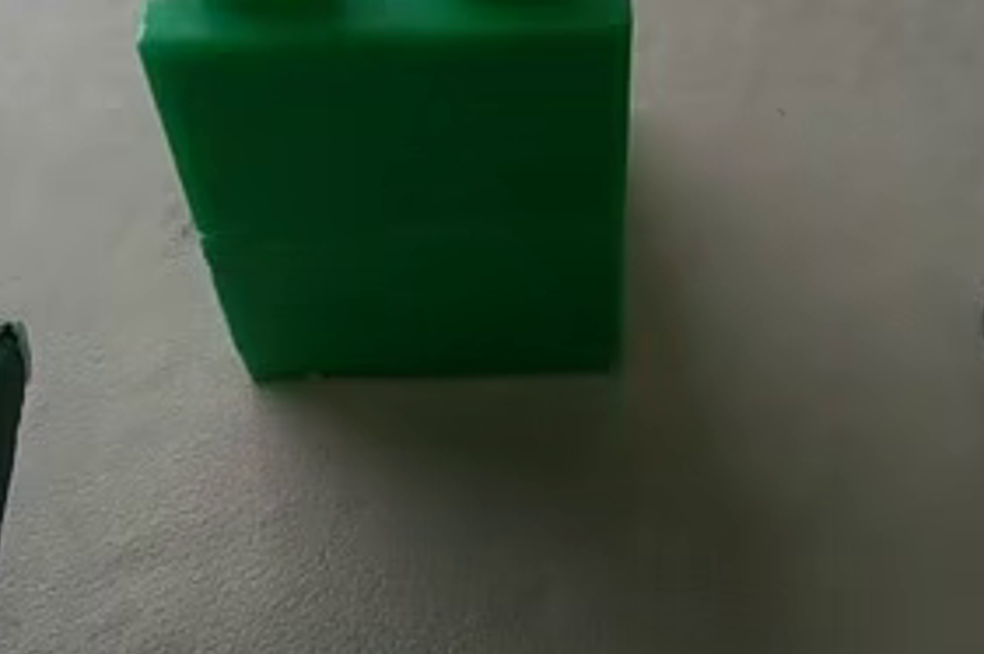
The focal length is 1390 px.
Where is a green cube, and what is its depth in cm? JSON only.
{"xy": [393, 99], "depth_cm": 9.3}
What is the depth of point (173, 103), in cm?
9.3
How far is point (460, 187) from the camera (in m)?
0.099
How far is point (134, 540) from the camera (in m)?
0.105
